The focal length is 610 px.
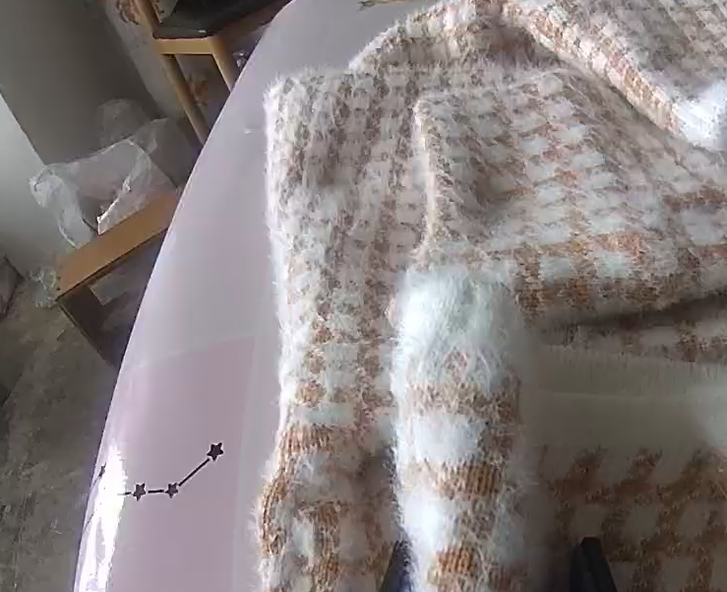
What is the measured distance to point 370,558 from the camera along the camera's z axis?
4.87 inches

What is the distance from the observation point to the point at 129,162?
1.26 metres

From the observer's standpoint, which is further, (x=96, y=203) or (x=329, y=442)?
(x=96, y=203)

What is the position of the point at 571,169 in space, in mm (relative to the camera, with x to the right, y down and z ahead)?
(58, -38, 166)

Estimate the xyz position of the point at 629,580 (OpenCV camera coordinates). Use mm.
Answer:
(50, 54, 98)

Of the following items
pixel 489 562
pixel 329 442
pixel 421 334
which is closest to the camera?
pixel 489 562

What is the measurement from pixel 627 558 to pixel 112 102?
65.56 inches

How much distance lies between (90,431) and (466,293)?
3.321 ft

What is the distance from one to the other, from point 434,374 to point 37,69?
5.036 ft

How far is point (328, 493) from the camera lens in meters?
0.13

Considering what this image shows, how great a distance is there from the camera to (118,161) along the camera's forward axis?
1260 mm

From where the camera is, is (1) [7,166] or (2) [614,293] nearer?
(2) [614,293]

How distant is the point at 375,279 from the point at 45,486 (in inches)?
39.09

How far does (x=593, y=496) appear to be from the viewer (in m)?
0.11

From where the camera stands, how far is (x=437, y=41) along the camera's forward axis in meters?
0.26

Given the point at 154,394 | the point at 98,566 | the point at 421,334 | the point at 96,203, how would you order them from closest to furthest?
the point at 421,334
the point at 98,566
the point at 154,394
the point at 96,203

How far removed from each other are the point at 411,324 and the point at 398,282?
56mm

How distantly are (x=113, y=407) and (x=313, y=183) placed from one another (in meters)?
0.11

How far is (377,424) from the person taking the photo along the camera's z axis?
0.441ft

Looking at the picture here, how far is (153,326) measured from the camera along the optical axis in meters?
0.24

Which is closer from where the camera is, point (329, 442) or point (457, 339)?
point (457, 339)

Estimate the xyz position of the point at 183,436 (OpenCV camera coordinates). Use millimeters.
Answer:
(-60, 43, 189)

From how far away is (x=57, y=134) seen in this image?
4.314 ft
